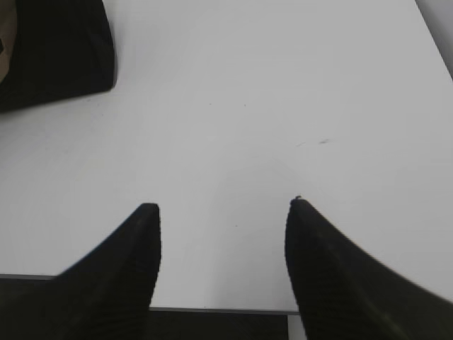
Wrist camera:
left or right of the gripper, the bag at (61, 58)?
A: left B: right
A
How far does the hand need to go straight ahead to be even with the bag at (61, 58)?
A: 7.5 in B: 12.2 in C: 4.6 in
B
Tell me the up/down offset of the bag at (61, 58) relative to the end effector's line of sight in the wrist image. (Unit: inches)
0.5 in up
